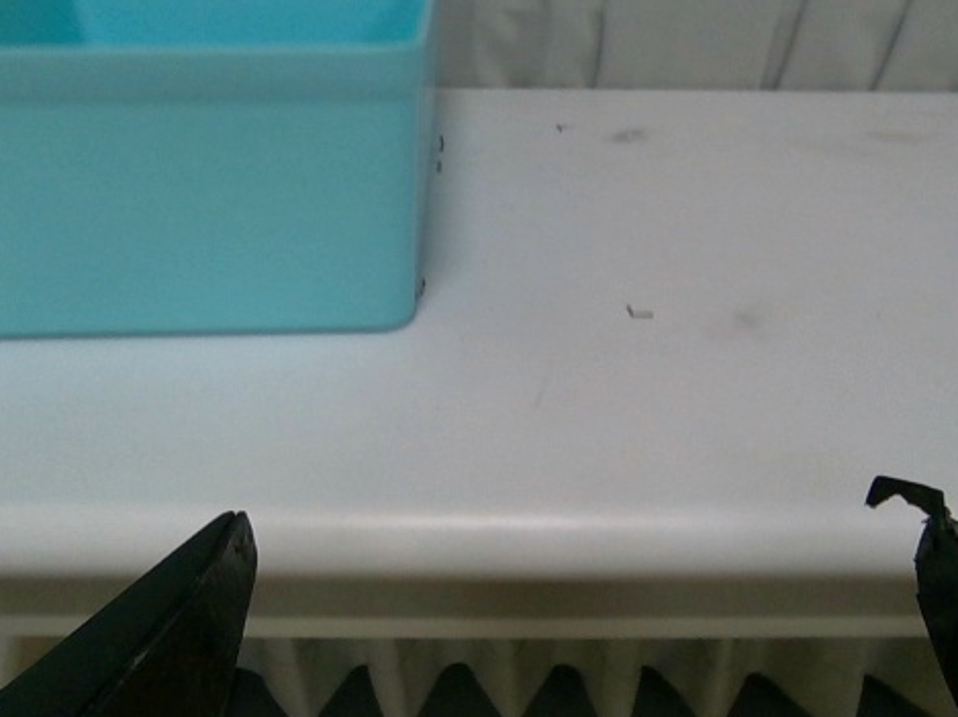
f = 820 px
Fingertips to the teal box at pixel (203, 146): how far?
243 millimetres

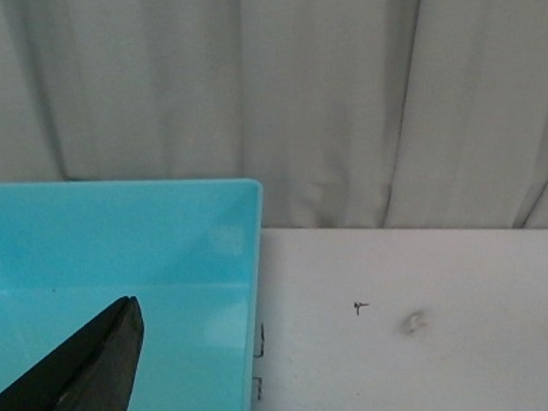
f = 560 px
Fingertips to the turquoise bin at pixel (7, 267): how far?
449 millimetres

